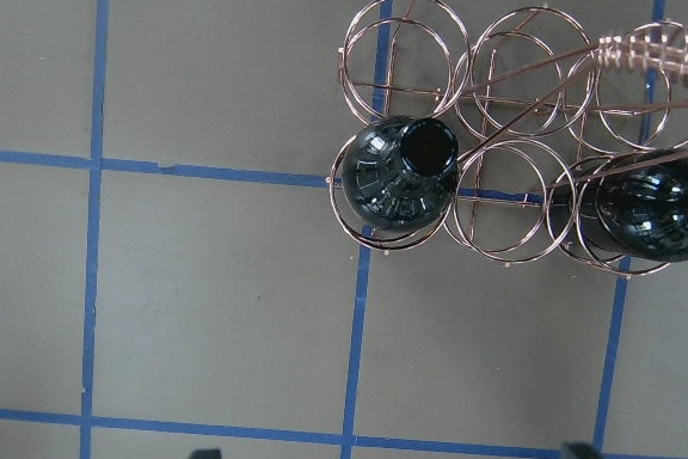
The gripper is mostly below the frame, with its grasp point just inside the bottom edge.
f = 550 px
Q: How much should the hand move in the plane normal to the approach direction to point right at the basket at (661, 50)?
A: right: 8.7 cm and up: 12.1 cm
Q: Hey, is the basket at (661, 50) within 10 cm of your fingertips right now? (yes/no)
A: no
